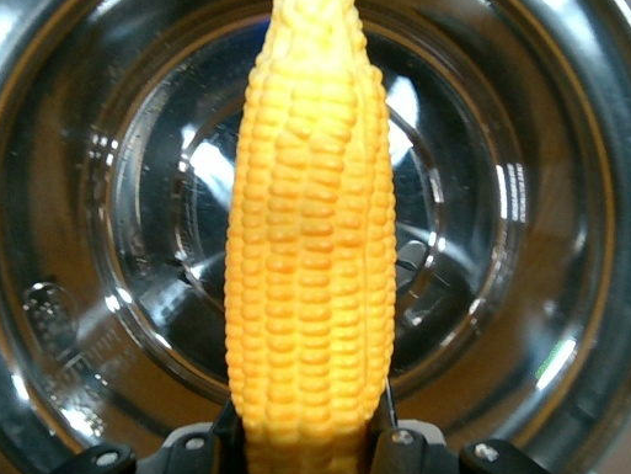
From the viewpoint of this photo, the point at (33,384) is 18.3 cm away.
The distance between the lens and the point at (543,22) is 16.2 cm.
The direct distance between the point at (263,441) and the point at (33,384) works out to 10.7 cm.
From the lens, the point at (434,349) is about 22.5 cm away.
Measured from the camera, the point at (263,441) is 12.6 cm away.
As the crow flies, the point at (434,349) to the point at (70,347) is 15.8 cm.
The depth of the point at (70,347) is 19.9 cm.
